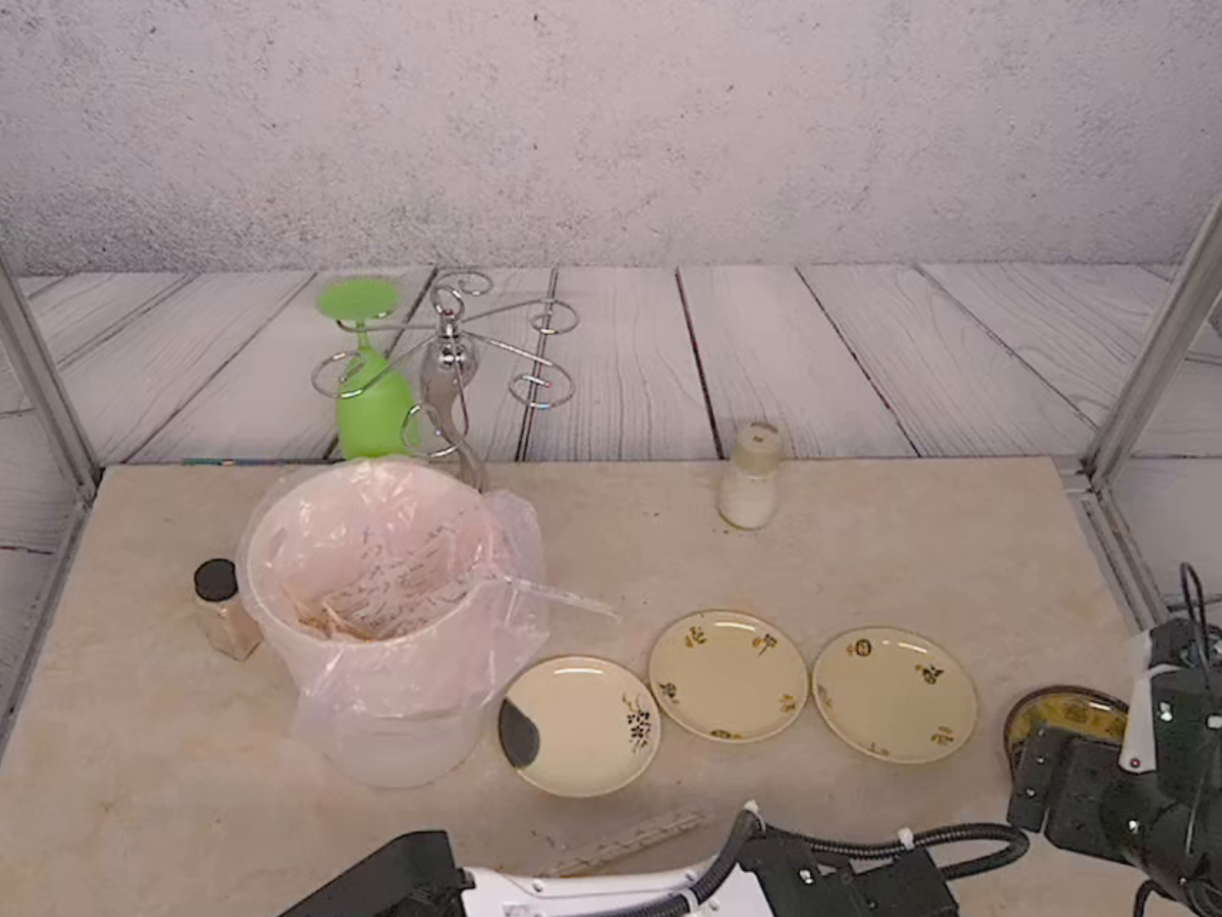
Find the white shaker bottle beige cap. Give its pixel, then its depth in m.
(752, 498), 1.170 m
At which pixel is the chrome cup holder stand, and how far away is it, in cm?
(454, 337), 92.5 cm
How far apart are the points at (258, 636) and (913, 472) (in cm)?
78.9
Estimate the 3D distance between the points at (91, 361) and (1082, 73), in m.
1.00
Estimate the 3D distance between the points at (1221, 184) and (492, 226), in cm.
68.4
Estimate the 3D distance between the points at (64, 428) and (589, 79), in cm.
68.7
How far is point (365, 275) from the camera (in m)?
1.10
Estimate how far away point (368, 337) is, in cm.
100.7
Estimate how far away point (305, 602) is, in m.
0.92
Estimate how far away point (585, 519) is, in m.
1.20
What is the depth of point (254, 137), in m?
0.97
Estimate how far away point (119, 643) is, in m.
1.08
